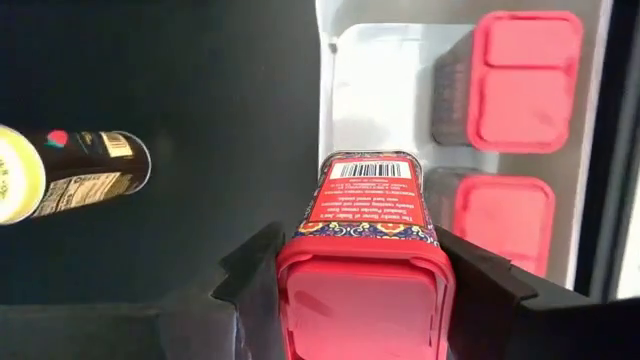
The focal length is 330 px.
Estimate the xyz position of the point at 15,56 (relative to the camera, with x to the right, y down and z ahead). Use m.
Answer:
(-0.248, -0.101, 0.260)

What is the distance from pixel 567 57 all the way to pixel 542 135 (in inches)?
1.47

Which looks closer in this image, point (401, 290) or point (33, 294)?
point (401, 290)

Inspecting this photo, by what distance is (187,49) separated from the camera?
253 millimetres

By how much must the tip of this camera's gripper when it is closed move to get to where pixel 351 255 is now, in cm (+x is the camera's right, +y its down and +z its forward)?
(-0.3, 0.1, -2.5)

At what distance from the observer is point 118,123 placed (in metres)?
0.261

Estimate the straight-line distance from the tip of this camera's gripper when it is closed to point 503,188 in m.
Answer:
0.100

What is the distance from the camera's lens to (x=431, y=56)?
236 millimetres

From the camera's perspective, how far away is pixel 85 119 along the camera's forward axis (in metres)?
0.262

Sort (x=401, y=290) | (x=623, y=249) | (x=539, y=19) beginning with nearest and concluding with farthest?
(x=401, y=290)
(x=539, y=19)
(x=623, y=249)

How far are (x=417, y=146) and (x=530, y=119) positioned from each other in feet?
0.293

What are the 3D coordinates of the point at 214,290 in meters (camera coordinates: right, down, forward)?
(-0.021, 0.021, 0.062)

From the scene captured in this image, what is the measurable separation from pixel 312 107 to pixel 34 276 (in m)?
0.278

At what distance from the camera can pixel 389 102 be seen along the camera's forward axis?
0.243 m

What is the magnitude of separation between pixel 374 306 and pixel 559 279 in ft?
0.567

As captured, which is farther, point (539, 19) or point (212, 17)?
point (212, 17)

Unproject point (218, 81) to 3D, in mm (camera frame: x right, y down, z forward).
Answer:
(-82, -79, 254)

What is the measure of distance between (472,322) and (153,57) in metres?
0.279

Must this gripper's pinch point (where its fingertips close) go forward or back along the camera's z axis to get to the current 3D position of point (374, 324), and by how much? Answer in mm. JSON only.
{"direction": "back", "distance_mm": 19}

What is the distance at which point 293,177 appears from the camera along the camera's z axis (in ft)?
0.849

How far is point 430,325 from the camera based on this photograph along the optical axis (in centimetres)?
8.6

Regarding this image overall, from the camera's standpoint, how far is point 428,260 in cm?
8.1

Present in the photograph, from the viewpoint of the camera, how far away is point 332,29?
24.7 cm

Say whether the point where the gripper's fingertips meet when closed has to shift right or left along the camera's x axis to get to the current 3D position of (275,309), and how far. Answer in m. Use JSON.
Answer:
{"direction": "left", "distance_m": 0.024}

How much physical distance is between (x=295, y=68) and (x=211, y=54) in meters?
0.067

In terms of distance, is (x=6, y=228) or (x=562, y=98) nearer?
(x=562, y=98)

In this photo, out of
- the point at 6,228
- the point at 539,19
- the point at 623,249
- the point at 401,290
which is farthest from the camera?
the point at 6,228
